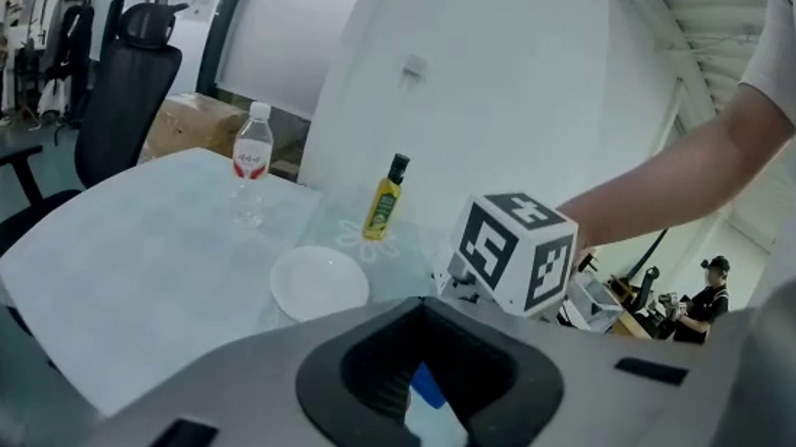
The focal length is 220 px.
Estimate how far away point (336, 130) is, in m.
1.04
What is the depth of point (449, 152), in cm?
114.5
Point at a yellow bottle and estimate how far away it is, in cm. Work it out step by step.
Position in the image: (382, 206)
Endpoints: (371, 239), (401, 155)
Apparent size = sqrt((401 - 371)**2 + (239 - 155)**2) = 89 px
Physical size ~ 20.4 cm
Distance = focal length * physical size / apparent size = 220 * 20.4 / 89 = 50.4 cm
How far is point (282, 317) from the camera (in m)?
0.24
